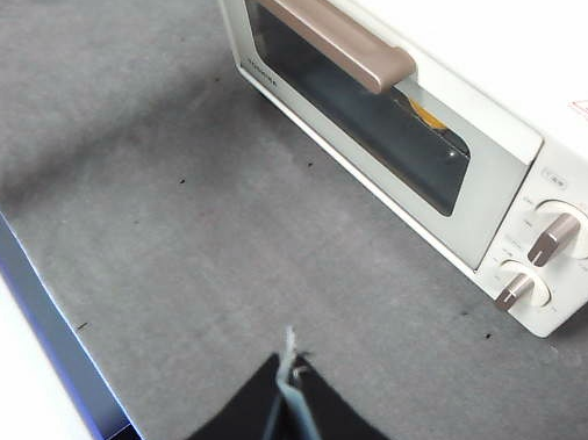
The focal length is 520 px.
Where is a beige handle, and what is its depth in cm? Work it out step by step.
Location: (378, 64)
Edges: (315, 47), (342, 13)
Size in the image = √((342 - 315)² + (47 - 13)²) = 43 px
Physical size ≈ 2.4 cm
Distance = focal length × physical size / size in the image = 520 × 2.4 / 43 = 29.0 cm
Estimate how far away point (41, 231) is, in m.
0.480
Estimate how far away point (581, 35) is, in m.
0.257
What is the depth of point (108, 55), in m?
0.564
